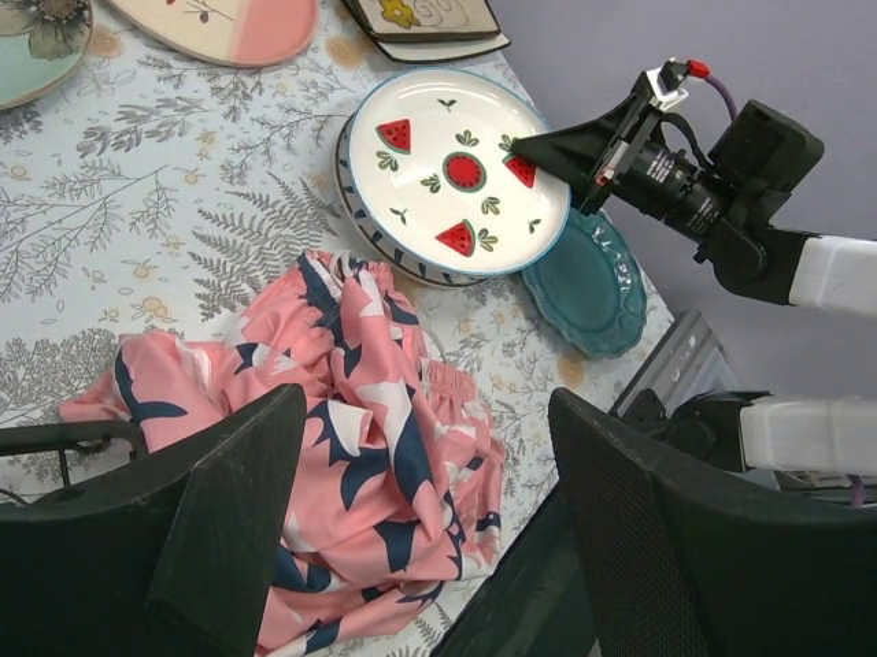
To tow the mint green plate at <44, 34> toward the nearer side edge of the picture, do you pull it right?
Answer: No
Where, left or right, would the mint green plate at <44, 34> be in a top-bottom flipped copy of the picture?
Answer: Left
